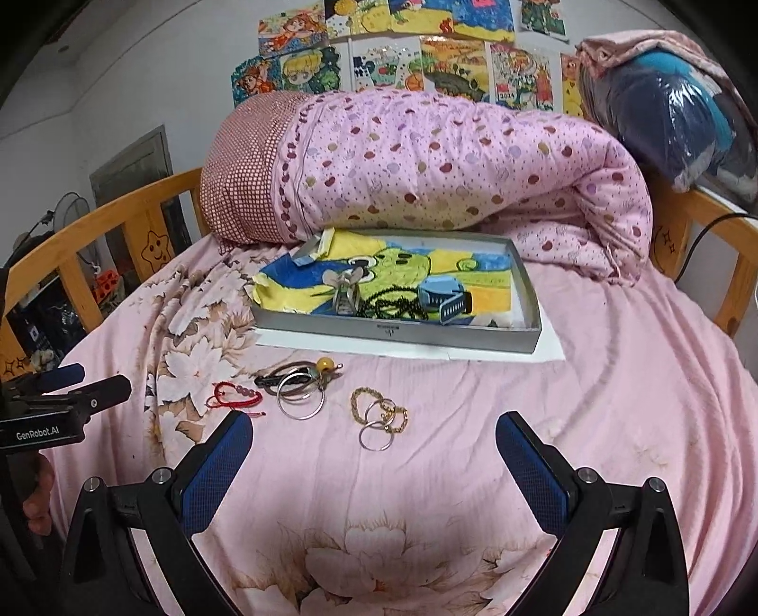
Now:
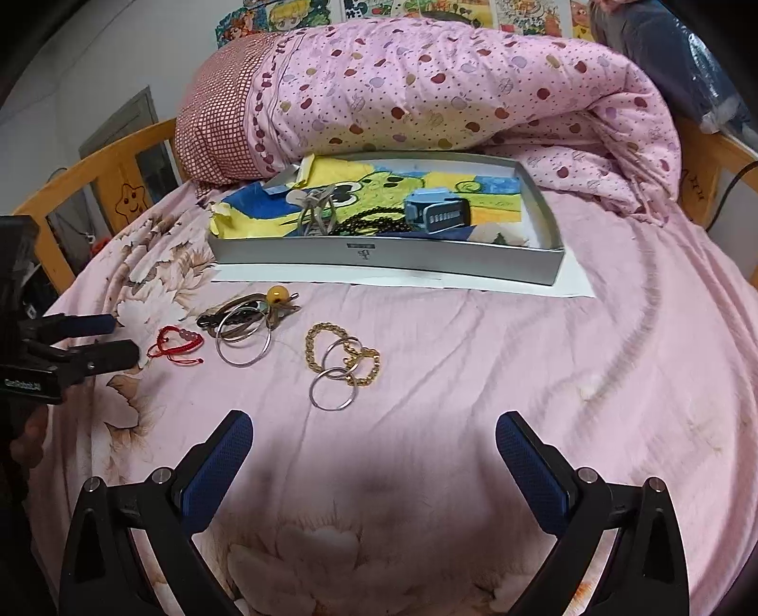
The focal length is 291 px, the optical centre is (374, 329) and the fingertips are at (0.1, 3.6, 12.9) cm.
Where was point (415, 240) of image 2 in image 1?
[430, 325]
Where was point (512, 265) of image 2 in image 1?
[502, 340]
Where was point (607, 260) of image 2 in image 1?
[579, 327]
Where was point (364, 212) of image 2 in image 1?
[383, 291]
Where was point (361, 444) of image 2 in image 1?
[399, 472]
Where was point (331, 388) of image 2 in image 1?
[374, 435]
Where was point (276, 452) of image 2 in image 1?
[339, 480]
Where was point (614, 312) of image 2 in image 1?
[580, 371]
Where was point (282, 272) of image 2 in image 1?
[321, 342]
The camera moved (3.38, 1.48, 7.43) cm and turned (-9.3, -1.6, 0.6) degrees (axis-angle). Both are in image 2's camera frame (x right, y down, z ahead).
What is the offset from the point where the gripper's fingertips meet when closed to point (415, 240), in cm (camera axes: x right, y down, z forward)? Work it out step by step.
In image 1: (430, 325)
Lens distortion: too large to triangulate
Depth ≈ 21.1 cm
Right of the camera ≈ 3.1 cm
Down from the camera ≈ -6.7 cm
Offset = (right, down, depth) - fingertips = (3.1, -6.7, 21.1) - (0.1, 3.6, 12.9) = (3.0, -10.3, 8.2) cm
Between the fingers? no
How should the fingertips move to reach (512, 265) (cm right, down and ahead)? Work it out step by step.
In image 1: (502, 340)
Lens distortion: too large to triangulate
Depth ≈ 20.5 cm
Right of the camera ≈ 10.8 cm
Down from the camera ≈ -5.0 cm
Offset = (right, down, depth) - fingertips = (10.8, -5.0, 20.5) - (0.1, 3.6, 12.9) = (10.7, -8.6, 7.6) cm
Between the fingers? no
